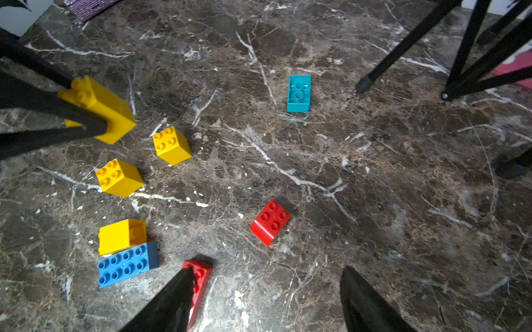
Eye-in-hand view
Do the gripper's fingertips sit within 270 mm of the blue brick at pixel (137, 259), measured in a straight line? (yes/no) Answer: yes
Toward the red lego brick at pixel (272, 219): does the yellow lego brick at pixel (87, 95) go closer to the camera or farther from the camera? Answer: farther
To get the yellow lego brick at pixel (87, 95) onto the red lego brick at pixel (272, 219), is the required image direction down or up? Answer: down
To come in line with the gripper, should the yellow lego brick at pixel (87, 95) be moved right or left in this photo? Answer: right
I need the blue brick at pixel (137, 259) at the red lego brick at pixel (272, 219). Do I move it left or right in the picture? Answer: right
